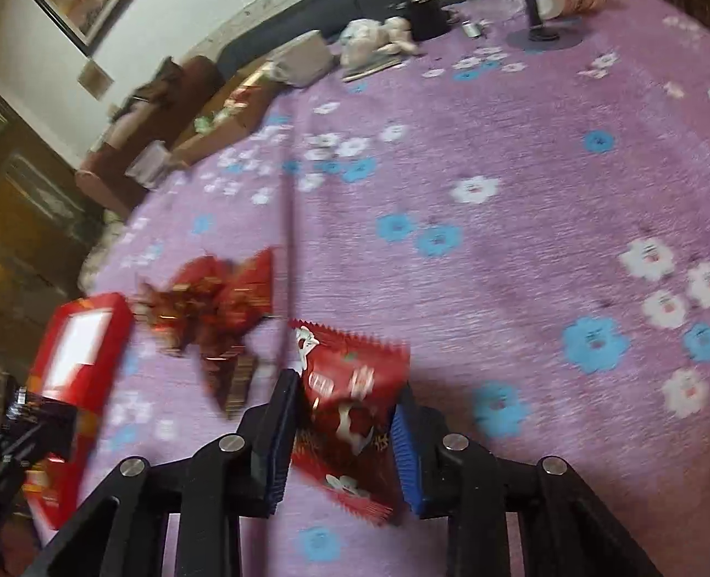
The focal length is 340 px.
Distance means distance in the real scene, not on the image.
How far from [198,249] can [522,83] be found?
0.314m

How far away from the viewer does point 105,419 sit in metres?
0.232

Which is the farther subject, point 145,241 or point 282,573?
point 145,241

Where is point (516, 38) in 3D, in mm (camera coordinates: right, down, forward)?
(171, -259, 249)

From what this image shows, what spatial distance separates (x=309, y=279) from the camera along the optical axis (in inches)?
7.66

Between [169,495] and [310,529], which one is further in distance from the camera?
[310,529]

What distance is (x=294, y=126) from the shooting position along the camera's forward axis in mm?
330

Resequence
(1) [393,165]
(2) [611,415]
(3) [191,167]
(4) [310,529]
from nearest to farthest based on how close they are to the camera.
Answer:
(2) [611,415]
(4) [310,529]
(1) [393,165]
(3) [191,167]

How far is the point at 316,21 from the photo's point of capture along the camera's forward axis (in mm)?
1078

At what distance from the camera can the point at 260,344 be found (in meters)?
0.186

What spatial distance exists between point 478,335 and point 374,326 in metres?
0.049

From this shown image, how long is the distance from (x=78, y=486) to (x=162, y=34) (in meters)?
2.195

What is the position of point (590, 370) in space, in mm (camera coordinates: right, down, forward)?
(87, 30, 100)

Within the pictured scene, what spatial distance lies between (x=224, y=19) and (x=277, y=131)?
5.456 ft

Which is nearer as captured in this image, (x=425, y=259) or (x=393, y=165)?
(x=425, y=259)

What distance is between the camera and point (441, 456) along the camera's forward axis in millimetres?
72

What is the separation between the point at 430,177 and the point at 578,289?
0.112 metres

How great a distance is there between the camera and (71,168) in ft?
7.413

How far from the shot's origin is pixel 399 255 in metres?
0.174

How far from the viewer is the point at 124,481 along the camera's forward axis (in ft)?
0.173

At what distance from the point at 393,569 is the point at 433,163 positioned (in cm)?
21.4

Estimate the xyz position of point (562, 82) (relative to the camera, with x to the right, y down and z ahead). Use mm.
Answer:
(158, -155, 184)

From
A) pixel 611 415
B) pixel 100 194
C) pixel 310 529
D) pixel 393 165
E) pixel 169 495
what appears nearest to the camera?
pixel 169 495
